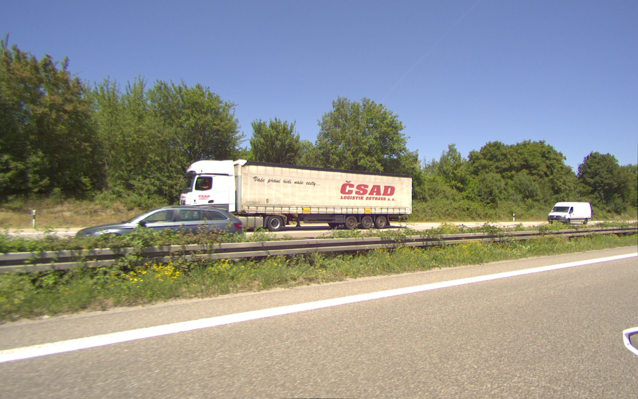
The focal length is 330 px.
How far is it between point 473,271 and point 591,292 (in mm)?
2173

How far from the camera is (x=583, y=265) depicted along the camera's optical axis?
8.66m

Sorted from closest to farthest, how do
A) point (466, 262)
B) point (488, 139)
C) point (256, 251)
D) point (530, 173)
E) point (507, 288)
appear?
point (507, 288), point (256, 251), point (466, 262), point (530, 173), point (488, 139)

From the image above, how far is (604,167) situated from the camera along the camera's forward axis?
226 ft

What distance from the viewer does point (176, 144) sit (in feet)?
92.9

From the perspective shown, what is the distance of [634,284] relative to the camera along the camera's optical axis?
653 cm

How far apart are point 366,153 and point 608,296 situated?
3438 centimetres

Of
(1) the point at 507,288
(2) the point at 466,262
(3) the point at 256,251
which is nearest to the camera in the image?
(1) the point at 507,288

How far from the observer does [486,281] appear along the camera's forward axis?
6643 millimetres

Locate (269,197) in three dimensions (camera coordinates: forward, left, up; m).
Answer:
(19.58, 3.08, 0.27)

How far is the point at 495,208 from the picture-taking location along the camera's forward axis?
48.7 meters

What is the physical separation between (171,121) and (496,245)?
28.3m

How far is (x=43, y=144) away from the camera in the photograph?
2395 cm

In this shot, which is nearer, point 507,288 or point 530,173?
point 507,288

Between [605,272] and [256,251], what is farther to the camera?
[605,272]

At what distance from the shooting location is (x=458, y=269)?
785 centimetres

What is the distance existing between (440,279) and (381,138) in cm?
3394

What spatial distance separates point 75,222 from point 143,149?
7.24 m

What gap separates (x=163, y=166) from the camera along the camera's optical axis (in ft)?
92.3

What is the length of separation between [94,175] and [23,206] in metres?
4.76

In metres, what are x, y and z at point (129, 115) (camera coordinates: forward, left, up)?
(25.92, 15.20, 6.56)

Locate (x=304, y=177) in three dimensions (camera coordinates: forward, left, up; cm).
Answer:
(2089, 105, 148)

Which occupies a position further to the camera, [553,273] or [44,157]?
[44,157]
